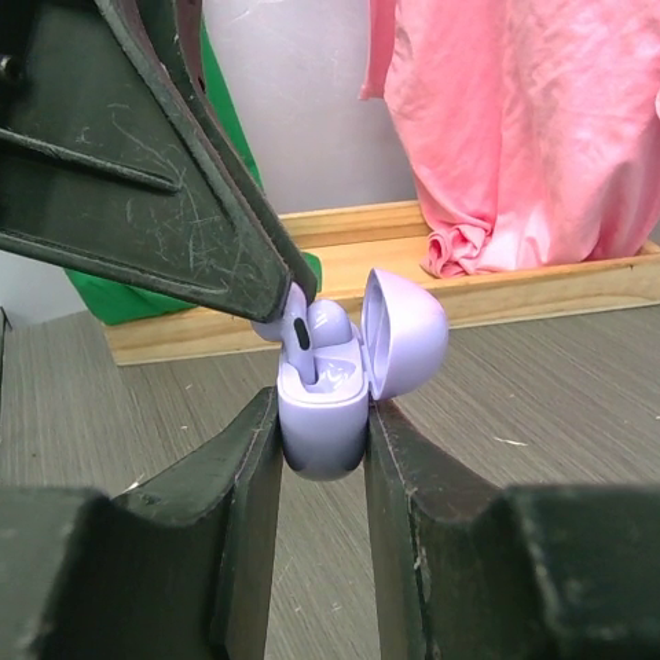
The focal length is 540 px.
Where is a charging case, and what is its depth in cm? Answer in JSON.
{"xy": [395, 354], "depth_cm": 11.2}
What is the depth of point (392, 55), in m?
0.616
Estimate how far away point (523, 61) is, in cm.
52.4
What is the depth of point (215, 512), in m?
0.066
